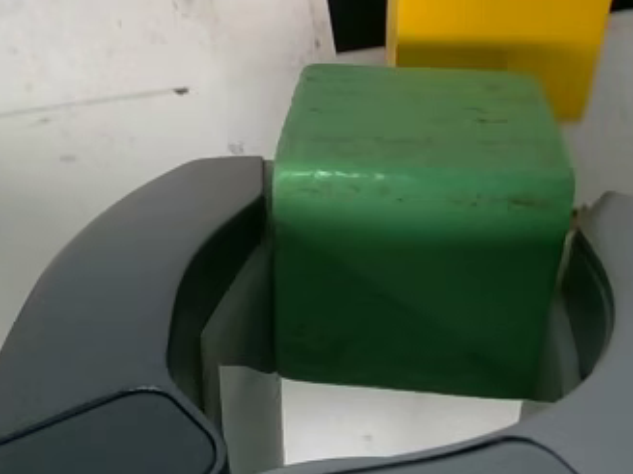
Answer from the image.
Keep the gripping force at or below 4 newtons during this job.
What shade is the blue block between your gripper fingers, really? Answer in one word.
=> Green
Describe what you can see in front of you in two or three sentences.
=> A green block with rounded edges and a few scuff marks sits between the two grey fingers of my gripper. Behind it, at the top of the view, is part of a yellow block. The surface below is whitish with some dark marks.
Estimate, in the real 3D scene, the distance from the point at [134, 22] to the green cube located at [421, 226].
=> About 16.5 cm
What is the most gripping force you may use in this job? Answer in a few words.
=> 4 newtons
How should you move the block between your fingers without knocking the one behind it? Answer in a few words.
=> Grip its sides and lift straight up.
What's the camera depth reading for the point at [83, 419]?
=> About 7.1 cm
